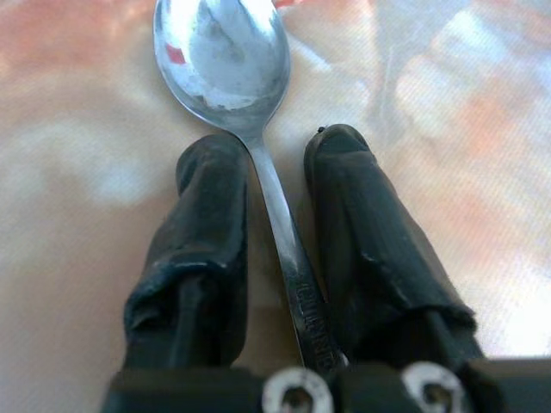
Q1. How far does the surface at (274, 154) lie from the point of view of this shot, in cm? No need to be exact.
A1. approximately 10 centimeters

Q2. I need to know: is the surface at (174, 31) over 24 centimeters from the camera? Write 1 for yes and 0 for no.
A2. 0

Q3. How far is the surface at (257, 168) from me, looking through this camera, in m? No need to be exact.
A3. approximately 0.10 meters

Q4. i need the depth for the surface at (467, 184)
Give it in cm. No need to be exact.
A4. approximately 10 centimeters

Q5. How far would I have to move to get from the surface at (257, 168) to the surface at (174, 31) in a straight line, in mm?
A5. approximately 56 millimeters

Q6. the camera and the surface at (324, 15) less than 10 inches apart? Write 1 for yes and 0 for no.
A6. 1

